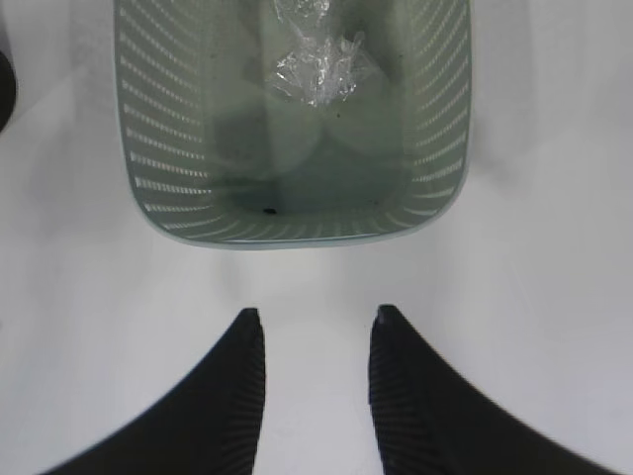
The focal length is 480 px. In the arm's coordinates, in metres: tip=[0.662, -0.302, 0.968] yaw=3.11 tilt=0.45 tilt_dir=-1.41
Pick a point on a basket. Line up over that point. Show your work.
Basket: pixel (298, 237)
Where the gripper would land: (334, 265)
Gap right in the picture ≈ -0.014 m
Gap up in the picture ≈ 0.020 m
Picture right, in the arm's axes = (cos(yaw), sin(yaw)) = (cos(3.11), sin(3.11)) = (-1.000, 0.032)
Picture up, in the arm's axes = (-sin(yaw), cos(yaw)) = (-0.032, -1.000)
Move = gap right · picture right + gap up · picture up = -0.014 · (-1.000, 0.032) + 0.020 · (-0.032, -1.000) = (0.013, -0.020) m
Target = tip + move = (0.662, -0.302) + (0.013, -0.020) = (0.675, -0.322) m
Length of the move = √(0.013² + (-0.020)²) = 0.024 m
Lined up before the move (within 0.02 m)? 0.024 ≥ 0.02, so no
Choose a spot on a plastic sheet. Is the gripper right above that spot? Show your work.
Plastic sheet: pixel (316, 64)
Where the gripper would land: (334, 265)
Gap right in the picture ≈ -0.008 m
Gap up in the picture ≈ 0.112 m
Picture right, in the arm's axes = (cos(yaw), sin(yaw)) = (cos(3.11), sin(3.11)) = (-1.000, 0.032)
Picture up, in the arm's axes = (-sin(yaw), cos(yaw)) = (-0.032, -1.000)
Move = gap right · picture right + gap up · picture up = -0.008 · (-1.000, 0.032) + 0.112 · (-0.032, -1.000) = (0.004, -0.112) m
Target = tip + move = (0.662, -0.302) + (0.004, -0.112) = (0.666, -0.414) m
Length of the move = √(0.004² + (-0.112)²) = 0.112 m
Lined up (within 0.02 m)? 0.112 ≥ 0.02, so no
